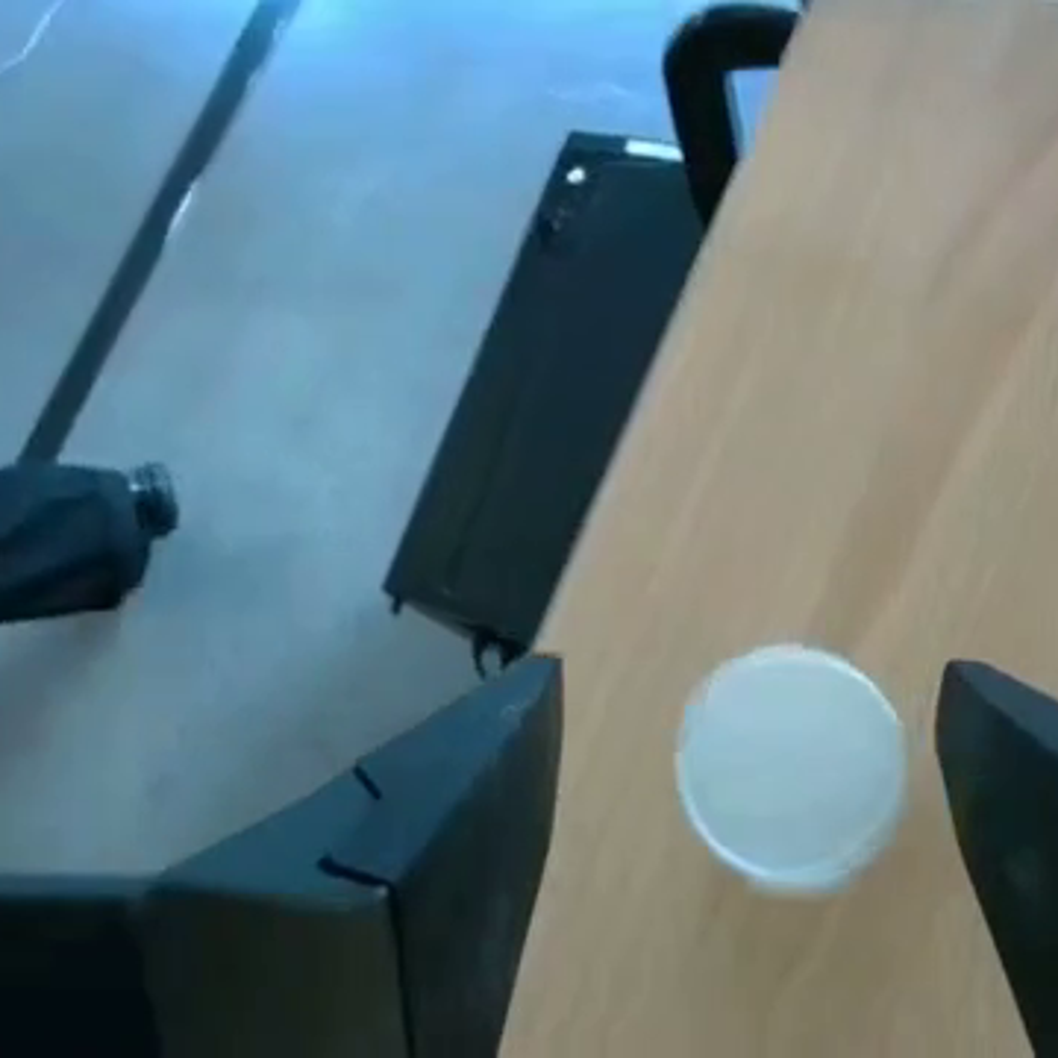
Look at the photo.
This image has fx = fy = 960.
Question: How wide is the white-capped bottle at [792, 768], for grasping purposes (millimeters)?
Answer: For the white-capped bottle at [792, 768], the width is 26 mm.

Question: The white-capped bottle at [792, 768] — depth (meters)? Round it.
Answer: From the viewpoint of this photo, the white-capped bottle at [792, 768] is 0.11 m away.

